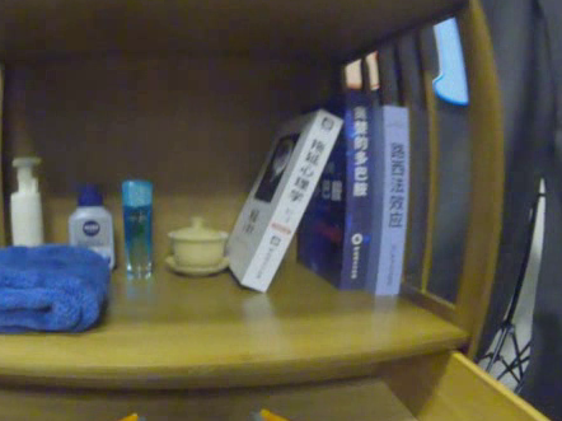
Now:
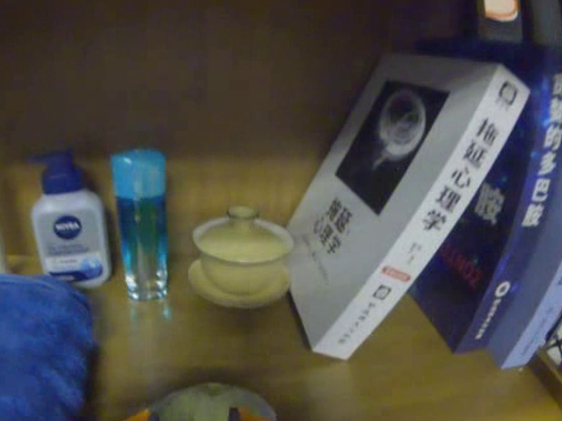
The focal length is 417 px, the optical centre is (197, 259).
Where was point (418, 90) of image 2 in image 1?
[291, 137]
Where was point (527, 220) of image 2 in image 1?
[356, 192]
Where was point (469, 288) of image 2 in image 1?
[336, 244]
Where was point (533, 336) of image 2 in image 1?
[390, 270]
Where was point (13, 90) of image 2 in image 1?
[58, 149]
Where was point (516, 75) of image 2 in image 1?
[331, 113]
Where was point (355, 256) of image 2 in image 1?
[260, 229]
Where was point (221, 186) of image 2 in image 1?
[185, 212]
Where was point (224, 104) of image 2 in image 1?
[185, 161]
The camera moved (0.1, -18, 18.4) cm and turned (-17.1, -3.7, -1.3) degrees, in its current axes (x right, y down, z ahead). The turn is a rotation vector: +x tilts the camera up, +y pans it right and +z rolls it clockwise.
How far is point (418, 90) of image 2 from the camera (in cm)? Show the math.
Same point in image 1: (291, 137)
Lens distortion: too large to triangulate
Depth ≈ 24.1 cm
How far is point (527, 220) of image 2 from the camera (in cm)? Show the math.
Same point in image 1: (356, 192)
Lens distortion: too large to triangulate
Depth ≈ 20.7 cm
